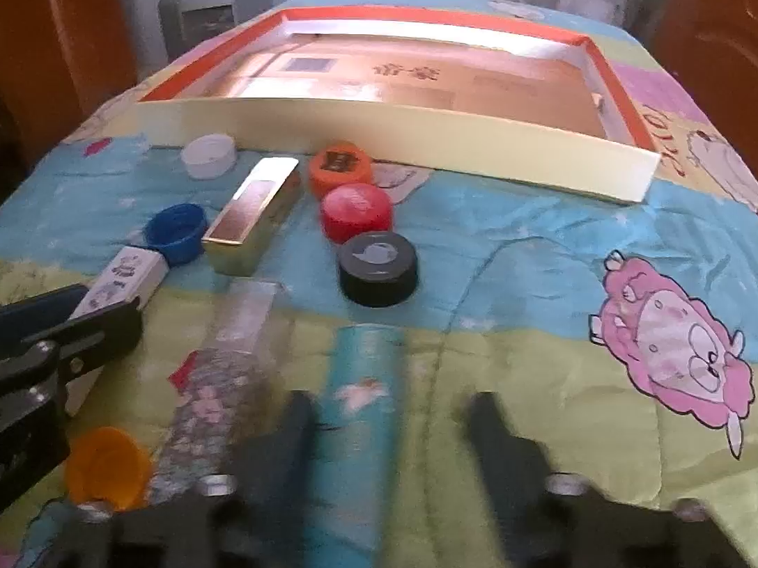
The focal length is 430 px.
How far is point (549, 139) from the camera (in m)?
0.184
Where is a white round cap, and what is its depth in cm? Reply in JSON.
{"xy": [208, 154], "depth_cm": 20.8}
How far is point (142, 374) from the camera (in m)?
0.134
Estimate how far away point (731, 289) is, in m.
0.162
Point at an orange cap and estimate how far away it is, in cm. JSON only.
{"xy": [340, 164], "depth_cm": 19.3}
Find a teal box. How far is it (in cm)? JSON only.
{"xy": [352, 482], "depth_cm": 10.3}
